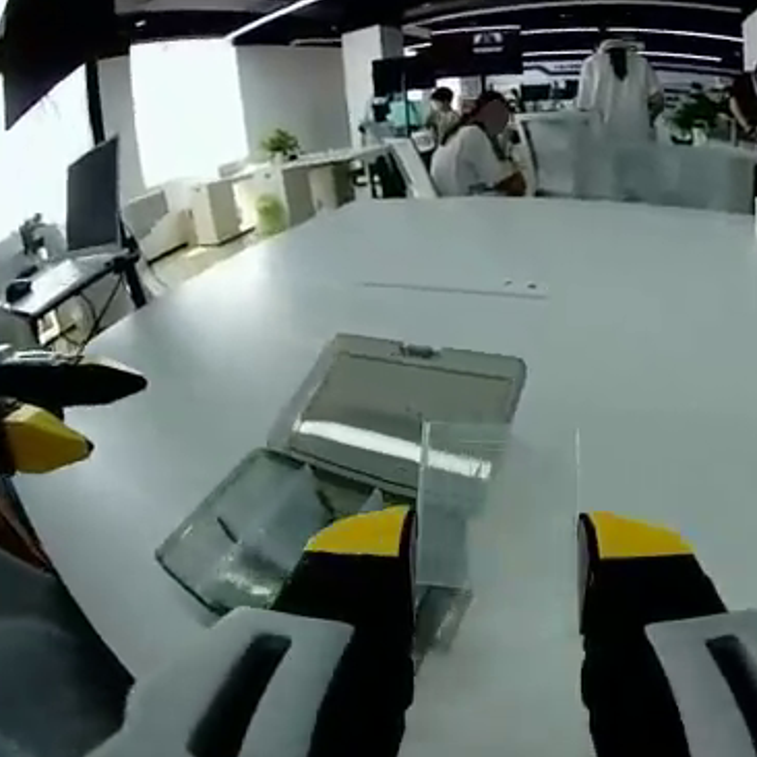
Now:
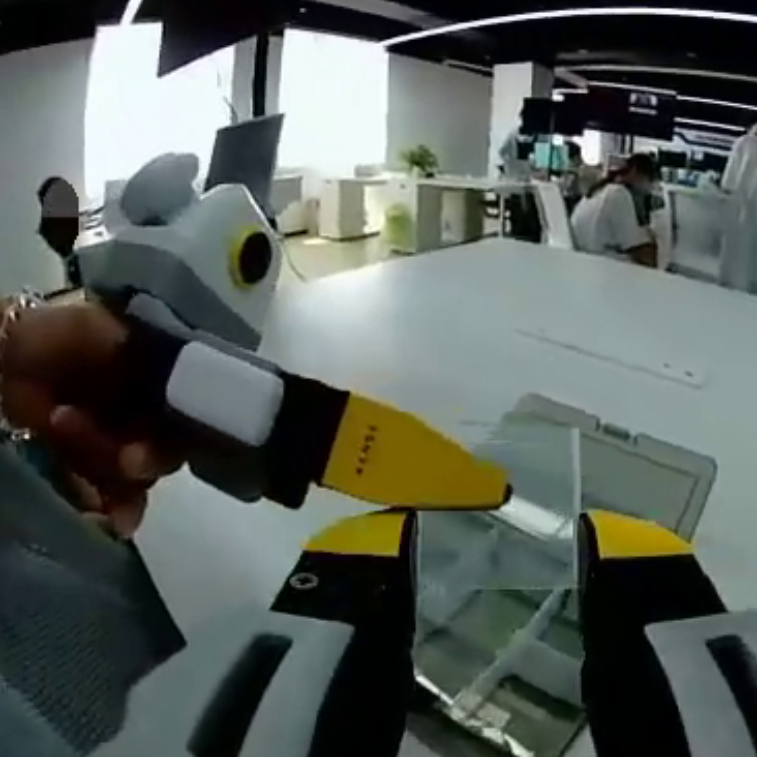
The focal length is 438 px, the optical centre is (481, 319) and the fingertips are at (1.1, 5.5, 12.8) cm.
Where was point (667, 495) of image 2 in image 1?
[478, 402]
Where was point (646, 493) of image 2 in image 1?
[455, 404]
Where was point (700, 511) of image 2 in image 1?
[512, 411]
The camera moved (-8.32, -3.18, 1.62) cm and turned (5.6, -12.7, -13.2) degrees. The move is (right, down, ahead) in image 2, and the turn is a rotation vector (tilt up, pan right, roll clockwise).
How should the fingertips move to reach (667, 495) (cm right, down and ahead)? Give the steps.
In image 1: (478, 402)
Lens distortion: too large to triangulate
Depth: about 26.0 cm
Right of the camera: about 12.5 cm
Down from the camera: about 11.9 cm
Offset = (right, down, depth) - fingertips = (12.5, 11.9, 26.0) - (1.1, 5.5, 12.8) = (11.4, 6.4, 13.2) cm
Between the fingers? no
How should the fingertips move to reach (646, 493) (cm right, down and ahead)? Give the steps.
In image 1: (455, 404)
Lens distortion: too large to triangulate
Depth: about 26.6 cm
Right of the camera: about 11.2 cm
Down from the camera: about 11.8 cm
Offset = (right, down, depth) - fingertips = (11.2, 11.8, 26.6) - (1.1, 5.5, 12.8) = (10.1, 6.3, 13.8) cm
Between the fingers? no
